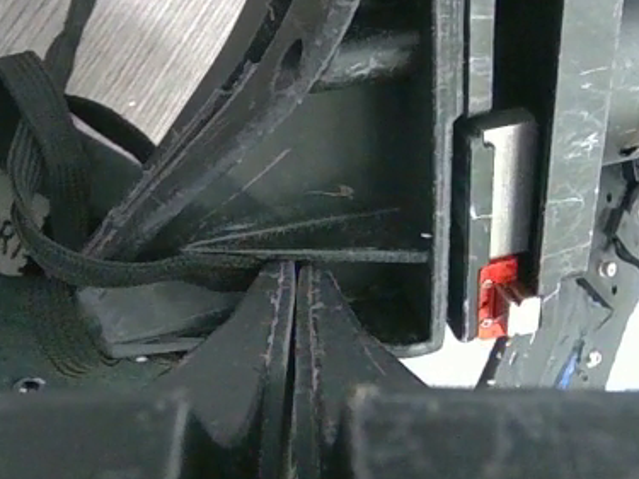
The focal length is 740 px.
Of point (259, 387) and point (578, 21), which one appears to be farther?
point (578, 21)

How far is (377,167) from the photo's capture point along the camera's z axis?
0.463 feet

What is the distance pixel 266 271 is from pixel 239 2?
163 millimetres

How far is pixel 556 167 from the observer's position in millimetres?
124

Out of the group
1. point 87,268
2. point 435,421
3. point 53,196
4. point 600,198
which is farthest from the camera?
point 600,198

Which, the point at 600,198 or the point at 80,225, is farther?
the point at 600,198

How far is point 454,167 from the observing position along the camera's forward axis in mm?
126

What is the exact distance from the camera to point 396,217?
145mm

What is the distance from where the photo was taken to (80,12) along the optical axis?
0.226m

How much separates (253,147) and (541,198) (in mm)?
51

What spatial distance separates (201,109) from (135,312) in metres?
0.043

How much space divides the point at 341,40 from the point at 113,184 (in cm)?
9.3

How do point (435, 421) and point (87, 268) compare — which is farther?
point (87, 268)

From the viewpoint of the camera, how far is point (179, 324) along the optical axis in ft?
0.496

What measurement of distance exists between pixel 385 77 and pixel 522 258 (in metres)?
0.043

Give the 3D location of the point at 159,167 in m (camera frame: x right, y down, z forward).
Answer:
(-0.032, -0.014, 0.147)

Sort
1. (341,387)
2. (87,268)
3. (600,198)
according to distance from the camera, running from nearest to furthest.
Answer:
(341,387), (87,268), (600,198)

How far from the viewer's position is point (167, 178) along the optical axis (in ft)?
0.466

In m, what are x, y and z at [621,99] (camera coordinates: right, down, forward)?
(0.053, -0.025, 0.130)

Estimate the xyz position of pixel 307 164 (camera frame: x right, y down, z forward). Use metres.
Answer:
(-0.002, -0.014, 0.140)

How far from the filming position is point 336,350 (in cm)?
9.6

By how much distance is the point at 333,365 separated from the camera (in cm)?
9.0

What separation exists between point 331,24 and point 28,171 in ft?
0.303
